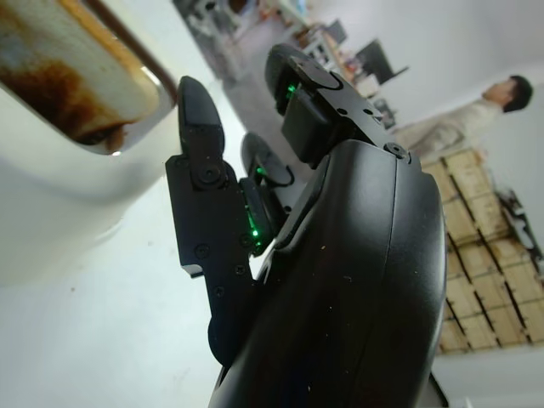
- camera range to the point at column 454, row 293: 251.5 cm
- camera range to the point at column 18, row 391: 16.2 cm
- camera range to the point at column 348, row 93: 9.9 cm
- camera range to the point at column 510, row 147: 238.2 cm
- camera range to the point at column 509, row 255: 231.4 cm
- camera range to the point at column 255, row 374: 5.6 cm
